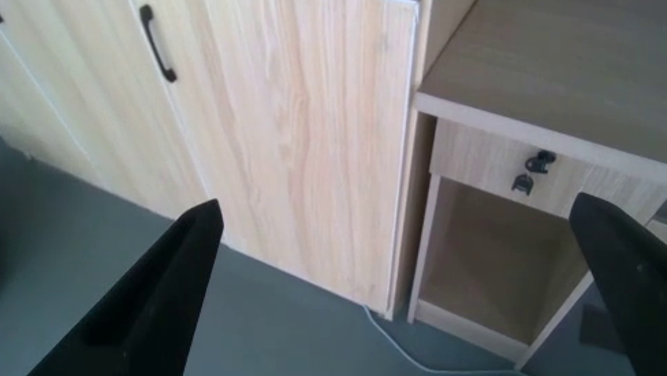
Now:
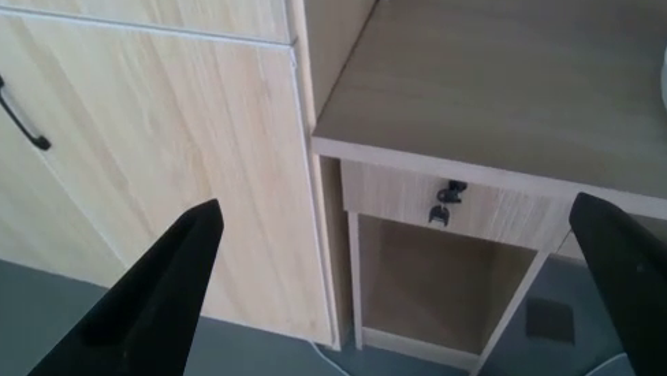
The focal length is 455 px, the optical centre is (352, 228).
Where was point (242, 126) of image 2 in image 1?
[354, 76]
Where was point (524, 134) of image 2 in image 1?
[620, 115]
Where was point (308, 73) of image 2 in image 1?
[425, 30]
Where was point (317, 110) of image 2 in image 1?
[425, 69]
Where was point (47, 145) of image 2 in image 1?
[173, 78]
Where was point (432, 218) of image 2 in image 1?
[515, 186]
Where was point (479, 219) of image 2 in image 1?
[561, 193]
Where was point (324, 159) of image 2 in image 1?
[422, 116]
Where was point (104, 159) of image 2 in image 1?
[220, 96]
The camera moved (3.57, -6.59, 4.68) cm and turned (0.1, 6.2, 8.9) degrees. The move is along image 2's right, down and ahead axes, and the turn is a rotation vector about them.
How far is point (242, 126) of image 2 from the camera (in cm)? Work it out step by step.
Same point in image 1: (354, 76)
Lens distortion: small
Corrected for the turn = (354, 76) rotated by (-0.1, -6.2, -8.9) degrees = (281, 81)
Parallax in y = 81 - 126 = -45 px
Pixels from centre = 81 - 228 = -147 px
Depth = (focal length × move down - pixels from centre × move ahead) / parallax = (455 × (-6.59) - (-147) × 4.68) / (-45) = (-2998.45 - (-687.96)) / (-45) = -2310.49 / (-45) = 51.3 cm
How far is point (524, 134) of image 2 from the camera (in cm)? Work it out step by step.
Same point in image 1: (620, 115)
Lens distortion: small
Corrected for the turn = (620, 115) rotated by (-0.1, -6.2, -8.9) degrees = (538, 87)
Parallax in y = 87 - 134 = -47 px
Pixels from centre = 87 - 228 = -141 px
Depth = (focal length × move down - pixels from centre × move ahead) / parallax = (455 × (-6.59) - (-141) × 4.68) / (-47) = (-2998.45 - (-659.88)) / (-47) = -2338.57 / (-47) = 49.8 cm
